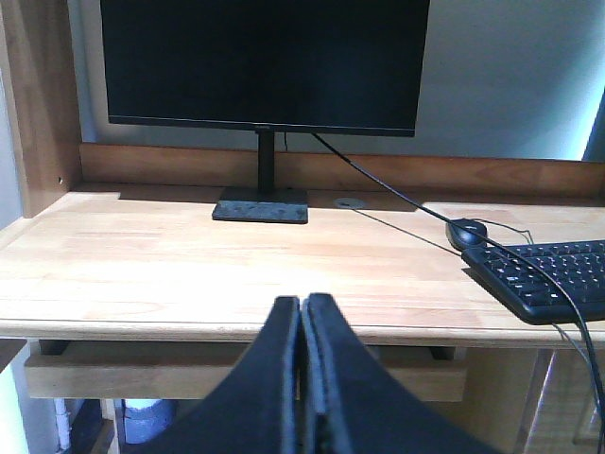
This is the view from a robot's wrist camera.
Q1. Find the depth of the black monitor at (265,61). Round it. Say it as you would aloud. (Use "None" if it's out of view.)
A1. Seventy-eight centimetres.

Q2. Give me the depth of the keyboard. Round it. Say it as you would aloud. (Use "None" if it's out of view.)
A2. Sixty centimetres.

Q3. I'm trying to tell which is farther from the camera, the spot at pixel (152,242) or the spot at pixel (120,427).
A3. The spot at pixel (120,427).

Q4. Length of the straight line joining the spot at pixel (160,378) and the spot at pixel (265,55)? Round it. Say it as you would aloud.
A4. Fifty-two centimetres.

